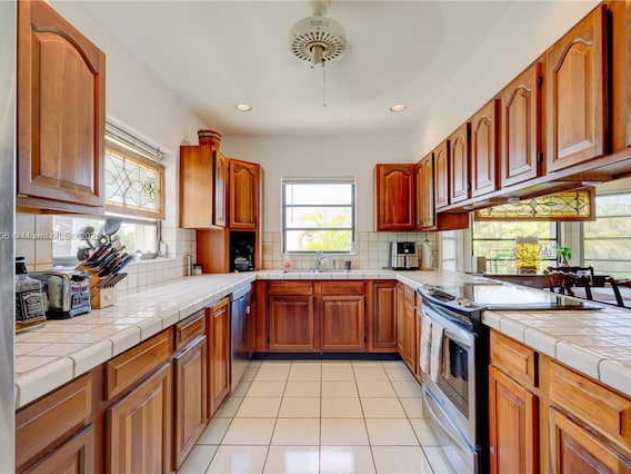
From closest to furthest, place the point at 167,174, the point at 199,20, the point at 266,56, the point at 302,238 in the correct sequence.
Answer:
the point at 199,20 → the point at 266,56 → the point at 167,174 → the point at 302,238

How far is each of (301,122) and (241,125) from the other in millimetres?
685

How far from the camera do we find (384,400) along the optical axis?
98.4 inches

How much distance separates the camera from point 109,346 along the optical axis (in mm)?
1057

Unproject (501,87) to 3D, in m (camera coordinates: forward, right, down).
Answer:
(2.00, 1.14, -0.91)

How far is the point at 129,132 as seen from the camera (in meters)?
2.34

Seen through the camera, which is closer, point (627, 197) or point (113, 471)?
point (113, 471)

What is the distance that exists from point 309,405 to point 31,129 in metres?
2.26

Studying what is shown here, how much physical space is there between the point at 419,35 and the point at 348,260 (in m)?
2.46

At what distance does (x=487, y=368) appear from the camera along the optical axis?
1.50 meters

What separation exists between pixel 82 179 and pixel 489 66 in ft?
7.92

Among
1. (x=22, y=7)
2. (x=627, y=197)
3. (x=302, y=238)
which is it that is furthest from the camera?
(x=302, y=238)

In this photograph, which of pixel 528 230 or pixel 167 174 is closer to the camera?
pixel 528 230

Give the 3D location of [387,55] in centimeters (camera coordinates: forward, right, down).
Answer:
(231, 51, -128)

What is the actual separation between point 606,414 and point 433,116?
290cm

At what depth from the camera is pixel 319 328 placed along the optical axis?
10.8ft

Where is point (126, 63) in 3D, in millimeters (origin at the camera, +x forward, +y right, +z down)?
(2203, -1280, -1167)

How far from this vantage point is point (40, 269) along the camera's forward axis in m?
1.55

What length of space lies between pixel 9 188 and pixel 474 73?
2674 millimetres

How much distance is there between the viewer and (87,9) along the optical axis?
183 centimetres

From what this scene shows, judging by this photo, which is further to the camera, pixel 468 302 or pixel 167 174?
pixel 167 174

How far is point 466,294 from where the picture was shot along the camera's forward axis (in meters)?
1.93

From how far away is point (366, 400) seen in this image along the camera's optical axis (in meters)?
2.50
